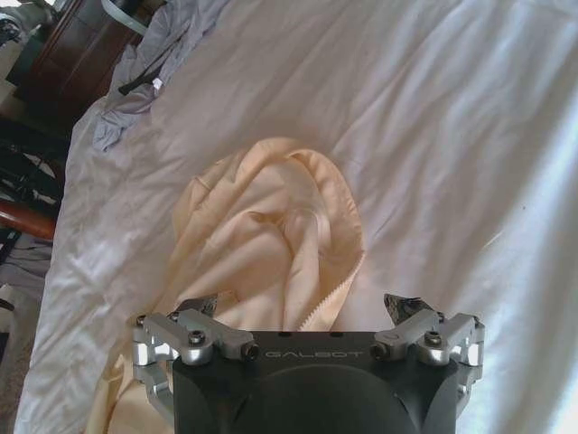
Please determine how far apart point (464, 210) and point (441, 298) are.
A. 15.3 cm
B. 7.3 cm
B
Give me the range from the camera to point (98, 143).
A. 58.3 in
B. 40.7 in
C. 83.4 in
B
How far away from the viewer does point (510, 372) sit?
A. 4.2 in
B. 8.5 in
B
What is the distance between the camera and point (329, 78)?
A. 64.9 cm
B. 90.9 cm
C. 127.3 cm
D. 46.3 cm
D
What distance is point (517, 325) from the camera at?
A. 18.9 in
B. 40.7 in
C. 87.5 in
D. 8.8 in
D
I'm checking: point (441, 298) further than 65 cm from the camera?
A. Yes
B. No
B
